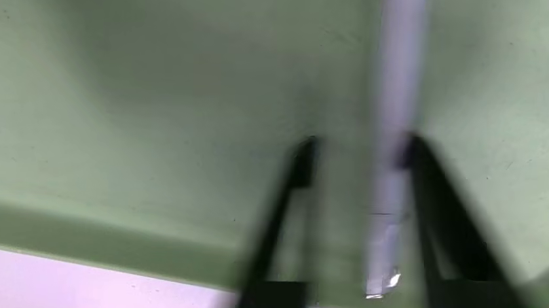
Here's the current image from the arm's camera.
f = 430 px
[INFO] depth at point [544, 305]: 158 mm
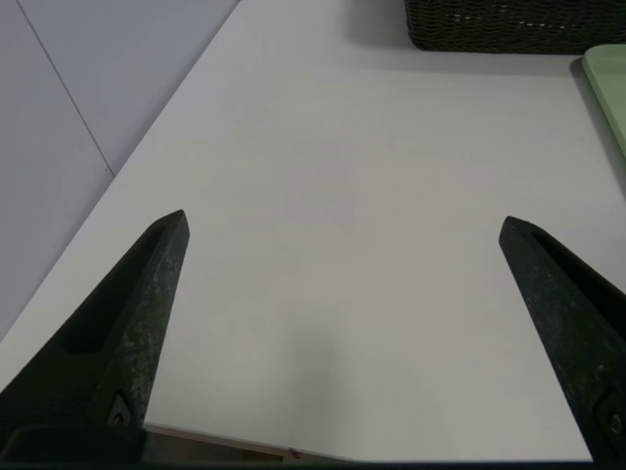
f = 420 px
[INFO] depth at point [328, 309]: 267 mm
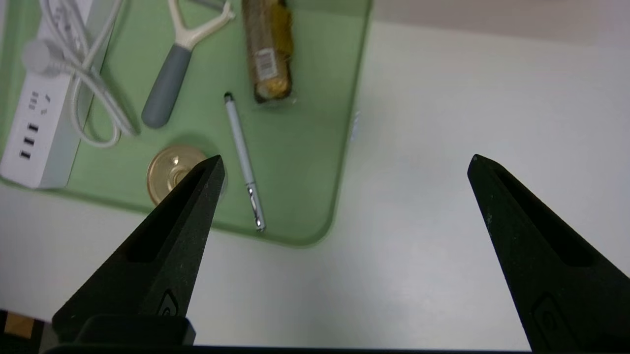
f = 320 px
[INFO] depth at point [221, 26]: 317 mm
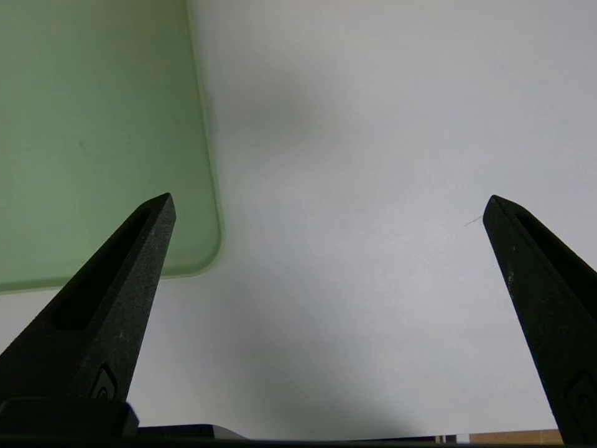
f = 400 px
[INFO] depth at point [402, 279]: 327 mm
